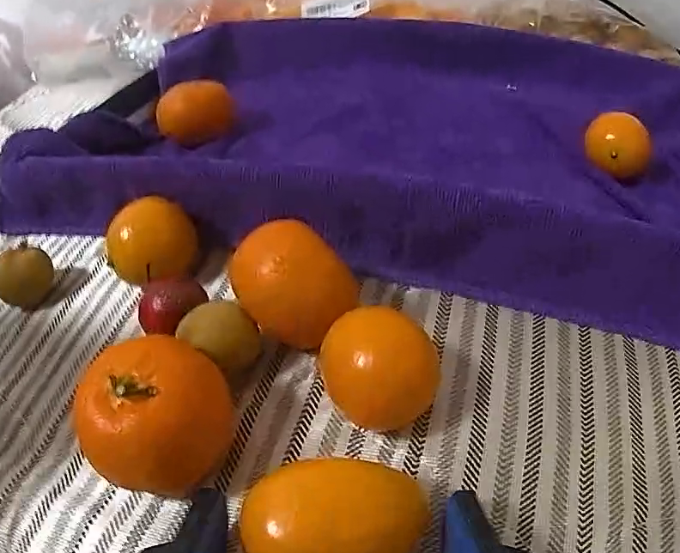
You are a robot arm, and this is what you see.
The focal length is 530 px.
Say the depth of point 92,534. Report lengths in cm. 11.6 centimetres
Am I right that point 674,50 is closer to the camera than point 147,501, or not? (Y/N) N
Is point 178,239 at less than 24 centimetres from the camera? (Y/N) Y
More than 25 centimetres between the camera and point 212,385? (Y/N) N
